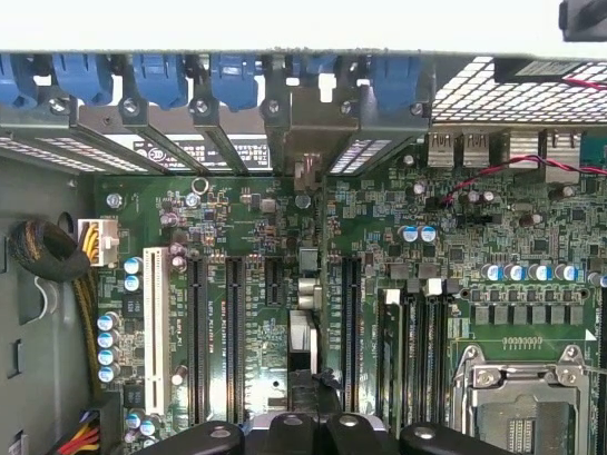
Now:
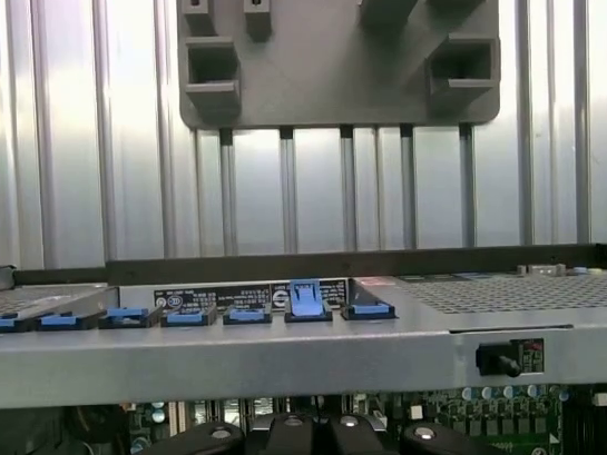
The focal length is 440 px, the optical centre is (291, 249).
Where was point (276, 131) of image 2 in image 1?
out of view
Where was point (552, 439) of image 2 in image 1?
[589, 336]
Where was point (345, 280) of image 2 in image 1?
hidden
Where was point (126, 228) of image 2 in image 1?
hidden
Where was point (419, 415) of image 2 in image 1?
[437, 290]
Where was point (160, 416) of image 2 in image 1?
[134, 284]
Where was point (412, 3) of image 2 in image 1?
out of view
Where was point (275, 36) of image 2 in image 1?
out of view
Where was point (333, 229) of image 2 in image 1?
hidden
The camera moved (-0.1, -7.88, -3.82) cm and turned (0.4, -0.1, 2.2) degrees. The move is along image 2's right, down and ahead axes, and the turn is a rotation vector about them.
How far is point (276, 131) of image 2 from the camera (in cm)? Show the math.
Match in image 1: out of view, so can't triangulate
Depth ≈ 28.7 cm
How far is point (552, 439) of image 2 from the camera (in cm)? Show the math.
Match in image 1: (589, 336)
Lens distortion: small
Corrected for the turn = (589, 336) rotated by (-0.4, 0.1, -2.2) degrees = (594, 328)
Disparity in y = 328 − 439 = -111 px
Pixels from centre = 328 − 249 = 79 px
Depth = (focal length × move down − pixels from centre × move ahead) / disparity = (440 × (-7.88) − 79 × (-3.82)) / (-111) = (-3467.2 − (-301.78)) / (-111) = -3165.42 / (-111) = 28.5 cm
